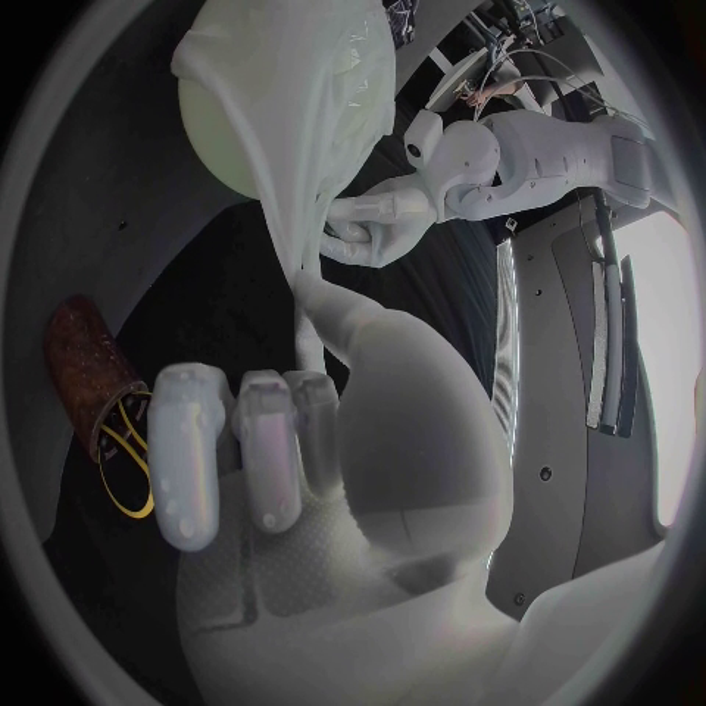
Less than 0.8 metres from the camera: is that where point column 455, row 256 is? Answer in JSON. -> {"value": false}
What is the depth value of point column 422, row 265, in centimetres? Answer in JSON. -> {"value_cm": 104.7}
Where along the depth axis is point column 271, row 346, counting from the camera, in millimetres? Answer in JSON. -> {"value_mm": 545}
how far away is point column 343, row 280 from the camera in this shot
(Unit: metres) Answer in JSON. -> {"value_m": 0.738}
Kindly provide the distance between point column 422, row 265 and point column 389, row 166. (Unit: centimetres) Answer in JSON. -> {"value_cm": 62.0}
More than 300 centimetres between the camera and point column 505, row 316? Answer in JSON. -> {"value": false}
